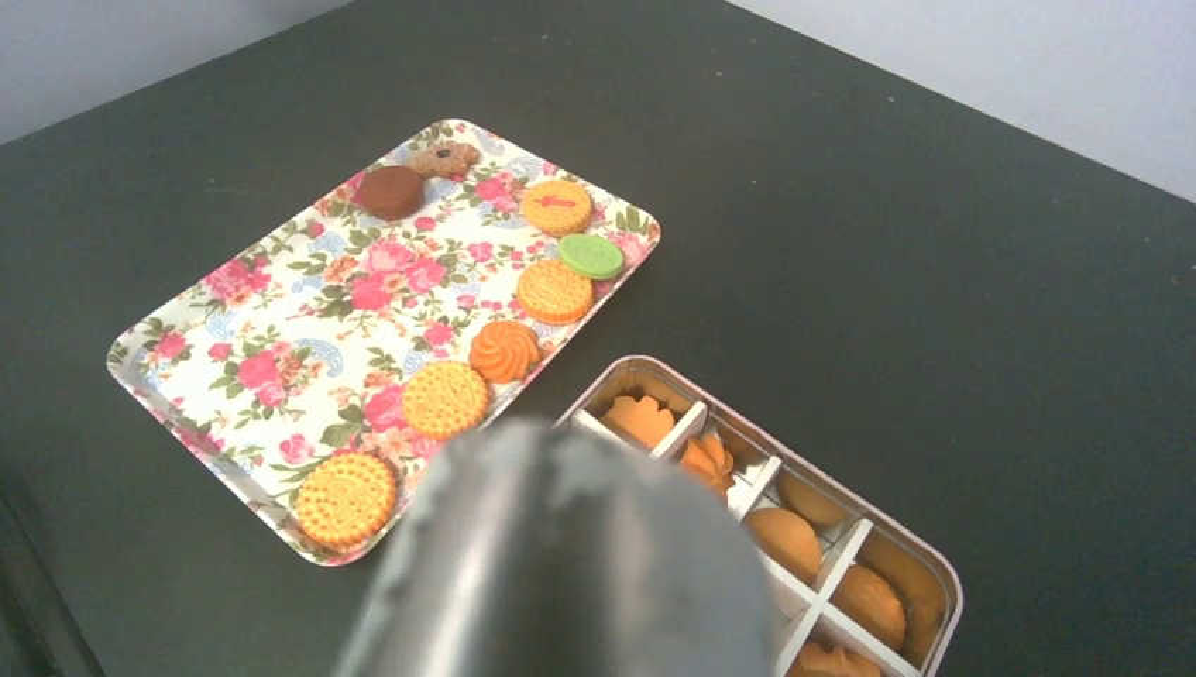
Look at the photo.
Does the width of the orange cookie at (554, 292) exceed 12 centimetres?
No

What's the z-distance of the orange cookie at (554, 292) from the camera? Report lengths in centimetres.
38.5

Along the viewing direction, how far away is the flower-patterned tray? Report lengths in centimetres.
36.3

